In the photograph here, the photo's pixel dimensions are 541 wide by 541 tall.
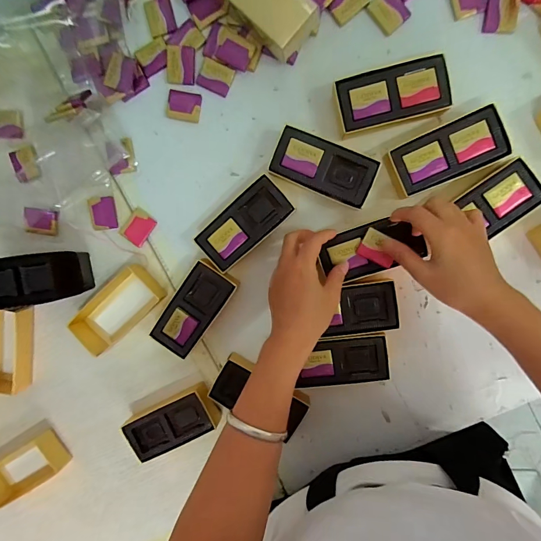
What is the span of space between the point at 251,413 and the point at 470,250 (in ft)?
0.801

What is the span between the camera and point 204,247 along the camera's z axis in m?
0.397

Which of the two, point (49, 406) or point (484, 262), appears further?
point (49, 406)

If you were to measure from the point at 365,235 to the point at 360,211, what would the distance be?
0.050 metres

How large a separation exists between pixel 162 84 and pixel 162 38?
0.051 meters

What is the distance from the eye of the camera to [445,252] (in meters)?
0.307

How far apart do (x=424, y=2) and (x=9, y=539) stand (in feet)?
3.013

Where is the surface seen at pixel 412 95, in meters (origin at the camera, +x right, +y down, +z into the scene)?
(0.149, -0.183, 0.358)

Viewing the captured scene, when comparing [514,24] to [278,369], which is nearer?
[278,369]

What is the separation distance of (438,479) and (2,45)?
67.8 cm

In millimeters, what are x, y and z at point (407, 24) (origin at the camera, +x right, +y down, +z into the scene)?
(151, -271, 376)

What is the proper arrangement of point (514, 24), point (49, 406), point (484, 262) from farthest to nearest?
point (49, 406) → point (514, 24) → point (484, 262)

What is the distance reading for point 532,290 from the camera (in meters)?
0.394

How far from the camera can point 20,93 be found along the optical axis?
1.358 ft

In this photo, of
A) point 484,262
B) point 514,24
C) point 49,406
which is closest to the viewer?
point 484,262

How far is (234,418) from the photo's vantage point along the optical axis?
308mm

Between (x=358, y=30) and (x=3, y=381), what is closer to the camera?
(x=358, y=30)

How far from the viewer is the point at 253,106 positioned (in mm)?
404

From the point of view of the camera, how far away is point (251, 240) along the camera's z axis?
39.3 cm

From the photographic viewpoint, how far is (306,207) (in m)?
0.413

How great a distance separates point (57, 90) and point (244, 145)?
0.785 feet

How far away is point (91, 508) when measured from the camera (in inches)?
19.46

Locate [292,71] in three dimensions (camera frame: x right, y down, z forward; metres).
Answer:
(0.025, -0.230, 0.394)
